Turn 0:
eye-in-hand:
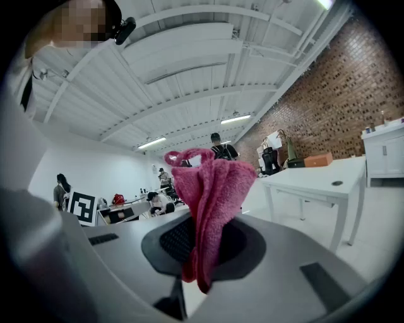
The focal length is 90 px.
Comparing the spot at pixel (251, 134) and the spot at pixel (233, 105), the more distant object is the spot at pixel (251, 134).
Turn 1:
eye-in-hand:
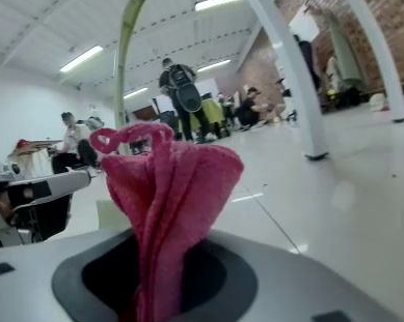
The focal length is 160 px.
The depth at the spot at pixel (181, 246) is 0.08 metres.
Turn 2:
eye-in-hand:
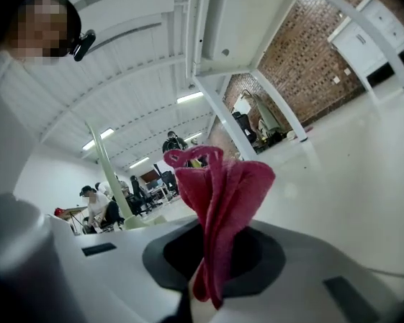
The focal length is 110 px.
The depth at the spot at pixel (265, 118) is 2.00 metres.
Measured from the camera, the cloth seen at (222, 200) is 0.08 metres away.
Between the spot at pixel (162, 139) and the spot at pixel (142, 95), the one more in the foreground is the spot at pixel (142, 95).
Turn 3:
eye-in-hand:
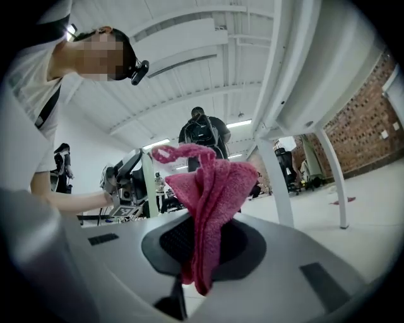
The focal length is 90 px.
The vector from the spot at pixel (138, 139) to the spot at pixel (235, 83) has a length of 3.95 metres.
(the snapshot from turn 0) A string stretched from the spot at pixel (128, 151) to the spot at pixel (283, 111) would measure 5.99 metres.
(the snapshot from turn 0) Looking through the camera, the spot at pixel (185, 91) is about 1.99 metres away.
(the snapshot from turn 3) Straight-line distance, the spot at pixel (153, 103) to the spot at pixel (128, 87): 0.77 metres.
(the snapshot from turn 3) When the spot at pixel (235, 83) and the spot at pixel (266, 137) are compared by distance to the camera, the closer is the spot at pixel (266, 137).
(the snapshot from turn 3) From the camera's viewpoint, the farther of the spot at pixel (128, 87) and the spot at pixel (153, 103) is the spot at pixel (153, 103).
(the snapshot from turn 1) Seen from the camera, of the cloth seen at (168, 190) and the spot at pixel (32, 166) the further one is the spot at pixel (32, 166).
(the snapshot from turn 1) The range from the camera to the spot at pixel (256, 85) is 5.22 metres.
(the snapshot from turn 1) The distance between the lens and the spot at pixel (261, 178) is 0.43 metres.
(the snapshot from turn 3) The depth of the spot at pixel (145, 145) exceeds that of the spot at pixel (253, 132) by 3.43 metres.
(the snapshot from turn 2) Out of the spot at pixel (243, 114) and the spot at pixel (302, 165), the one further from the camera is the spot at pixel (243, 114).
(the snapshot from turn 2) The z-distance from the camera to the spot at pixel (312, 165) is 0.23 metres.
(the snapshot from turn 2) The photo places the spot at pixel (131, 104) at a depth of 2.74 metres.
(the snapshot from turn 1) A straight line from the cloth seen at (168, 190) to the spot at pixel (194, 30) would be 4.90 metres long.
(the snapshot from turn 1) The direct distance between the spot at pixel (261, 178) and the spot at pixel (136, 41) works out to 4.18 metres.
